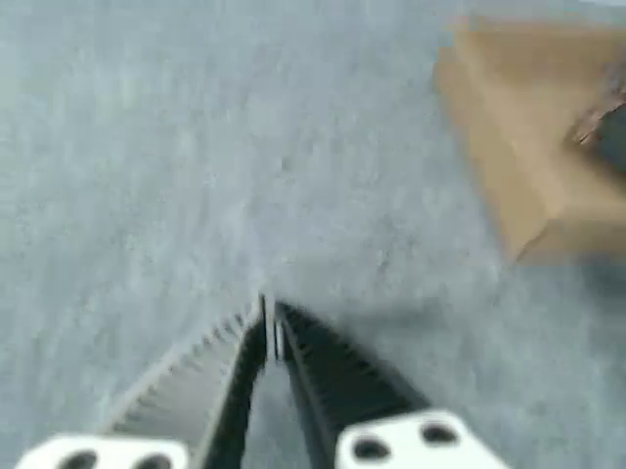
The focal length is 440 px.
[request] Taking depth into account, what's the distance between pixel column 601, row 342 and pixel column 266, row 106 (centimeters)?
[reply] 19.8 centimeters.
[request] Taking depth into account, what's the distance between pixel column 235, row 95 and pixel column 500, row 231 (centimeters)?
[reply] 15.8 centimeters.
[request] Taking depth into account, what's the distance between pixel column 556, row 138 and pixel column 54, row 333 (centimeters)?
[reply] 27.6 centimeters.
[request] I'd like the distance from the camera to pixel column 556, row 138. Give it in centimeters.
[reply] 26.0 centimeters.
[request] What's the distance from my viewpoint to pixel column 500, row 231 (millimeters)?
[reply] 214 millimeters.
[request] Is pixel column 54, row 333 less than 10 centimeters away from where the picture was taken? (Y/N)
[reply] N.
